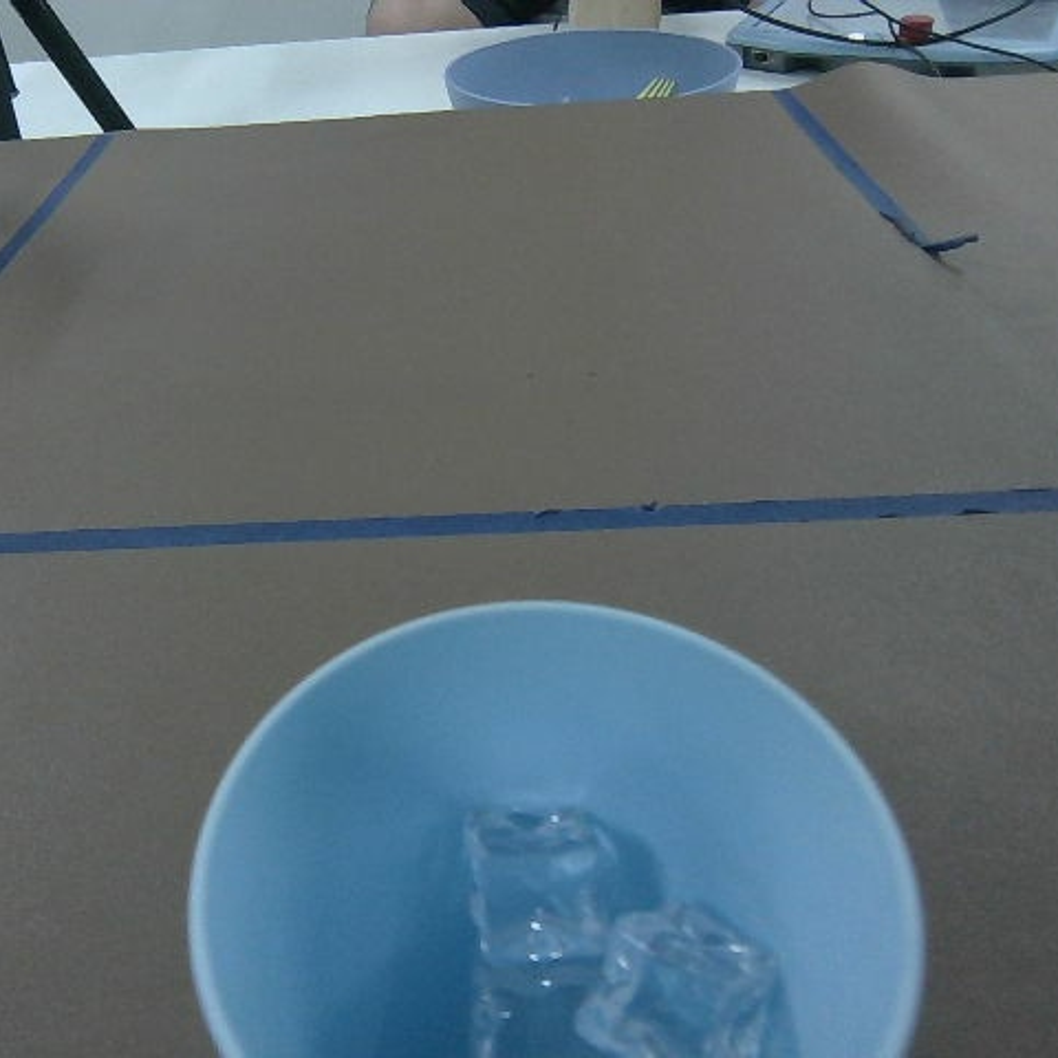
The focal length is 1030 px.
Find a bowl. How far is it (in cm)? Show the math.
Position in the image: (576, 65)
Opposite edges: (445, 74), (740, 55)
Apparent span = √((740 − 445)² + (74 − 55)²) = 296 px
Actual span ≈ 19.8 cm
Distance from the camera = focal length × actual span / apparent span = 1030 × 19.8 / 296 = 68.9 cm
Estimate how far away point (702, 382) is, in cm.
35.0
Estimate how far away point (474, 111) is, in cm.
60.7
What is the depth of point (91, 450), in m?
0.344
